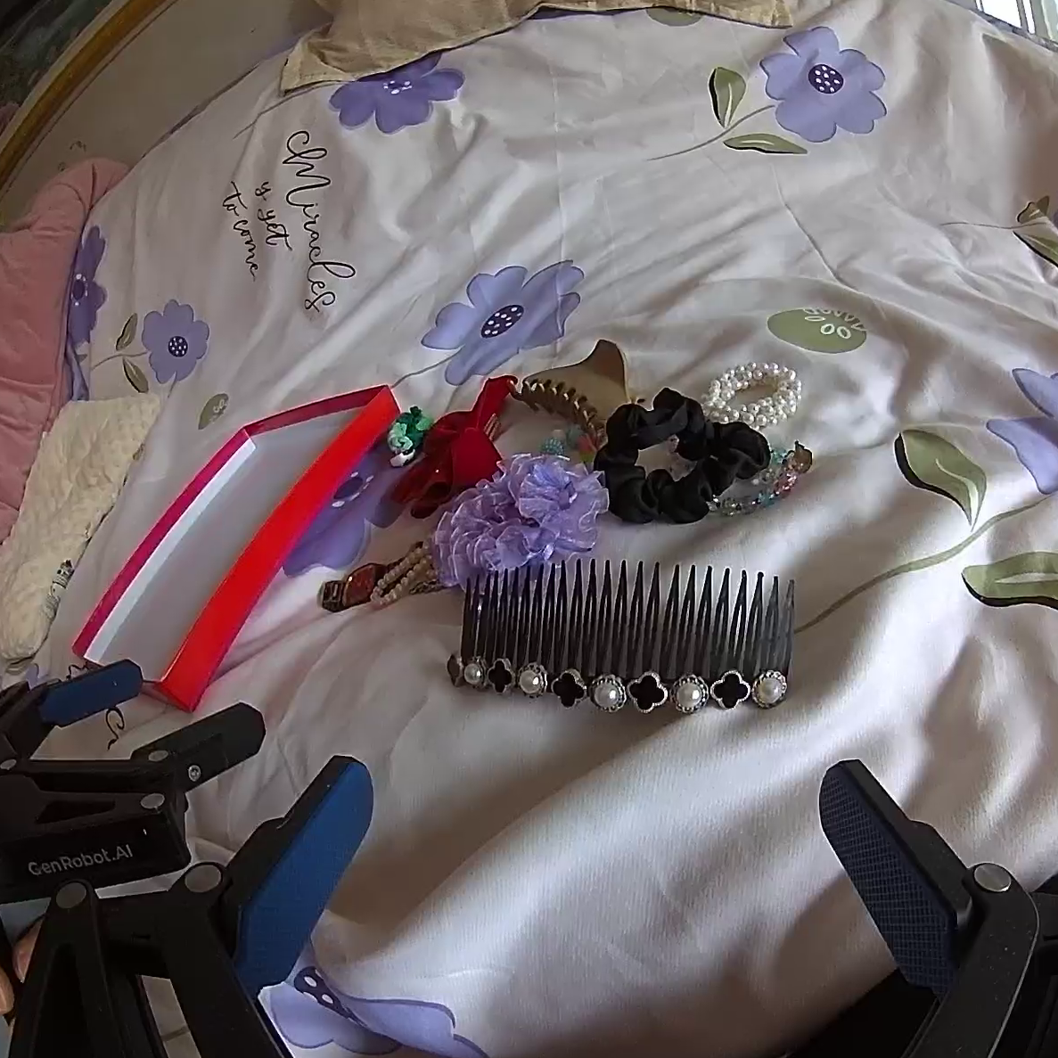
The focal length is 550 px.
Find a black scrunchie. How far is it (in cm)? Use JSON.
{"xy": [725, 453], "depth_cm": 23.4}
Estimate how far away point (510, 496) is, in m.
0.238
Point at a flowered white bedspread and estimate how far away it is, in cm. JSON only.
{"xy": [1037, 566], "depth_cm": 16.9}
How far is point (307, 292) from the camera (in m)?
0.519
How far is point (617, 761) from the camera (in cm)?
15.6
